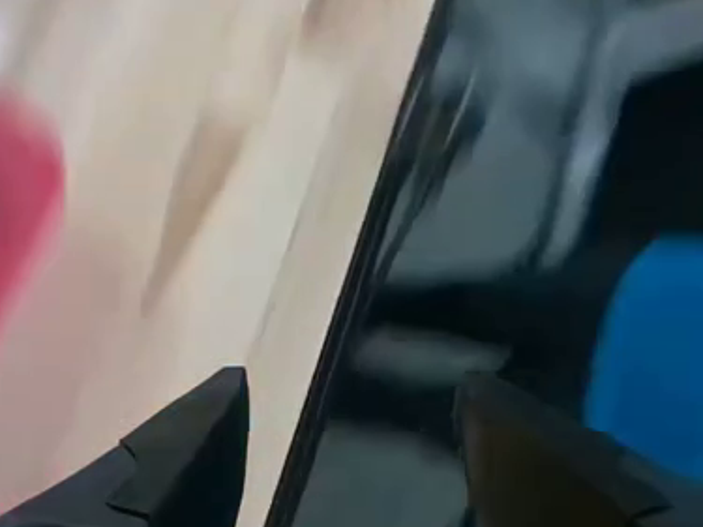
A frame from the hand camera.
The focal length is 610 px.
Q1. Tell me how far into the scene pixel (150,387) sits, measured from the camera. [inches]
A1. 12.1

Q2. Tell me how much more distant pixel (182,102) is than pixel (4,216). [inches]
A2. 4.0

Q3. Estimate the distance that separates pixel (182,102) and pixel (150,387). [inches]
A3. 5.9

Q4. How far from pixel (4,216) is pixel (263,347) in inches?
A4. 6.8

